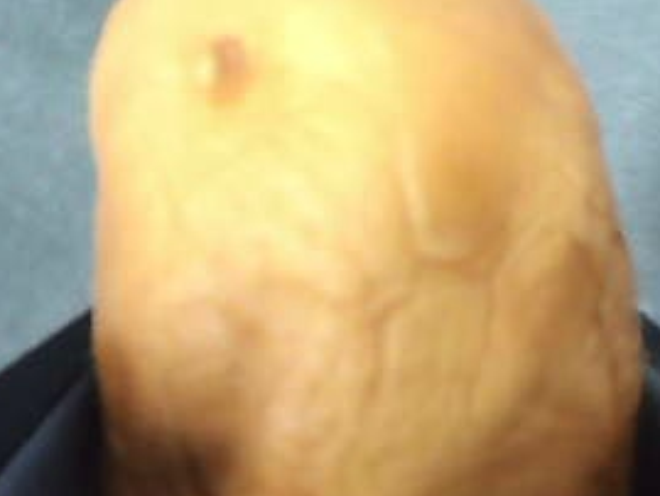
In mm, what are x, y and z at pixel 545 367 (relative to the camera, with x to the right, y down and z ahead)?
(18, 10, 92)

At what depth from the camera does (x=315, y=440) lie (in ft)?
0.284

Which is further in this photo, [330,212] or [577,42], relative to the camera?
[577,42]

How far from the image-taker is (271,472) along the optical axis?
0.288 ft

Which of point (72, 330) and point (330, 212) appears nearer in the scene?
point (330, 212)

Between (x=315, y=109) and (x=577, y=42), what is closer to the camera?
(x=315, y=109)

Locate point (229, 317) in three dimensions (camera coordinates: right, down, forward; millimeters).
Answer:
(-8, 5, 88)

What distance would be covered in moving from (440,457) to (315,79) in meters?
0.031

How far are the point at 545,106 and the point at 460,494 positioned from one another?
3.3 cm

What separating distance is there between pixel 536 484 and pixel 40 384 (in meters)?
0.046

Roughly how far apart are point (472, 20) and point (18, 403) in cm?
5.3

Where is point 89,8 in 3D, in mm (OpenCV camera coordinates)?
(-89, -88, 404)

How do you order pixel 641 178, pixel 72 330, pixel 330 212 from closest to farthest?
pixel 330 212 → pixel 72 330 → pixel 641 178

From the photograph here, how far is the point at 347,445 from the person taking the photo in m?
0.086

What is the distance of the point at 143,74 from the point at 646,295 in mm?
302

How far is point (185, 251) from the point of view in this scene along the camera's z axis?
90 millimetres

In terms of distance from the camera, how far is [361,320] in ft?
0.281

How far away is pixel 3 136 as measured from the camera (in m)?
0.395

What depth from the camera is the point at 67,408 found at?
10.4 cm

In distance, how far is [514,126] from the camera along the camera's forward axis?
9.2 centimetres

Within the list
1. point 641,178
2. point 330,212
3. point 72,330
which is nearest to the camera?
point 330,212

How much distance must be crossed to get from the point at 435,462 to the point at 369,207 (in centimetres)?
2.0

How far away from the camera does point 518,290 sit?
9.1cm
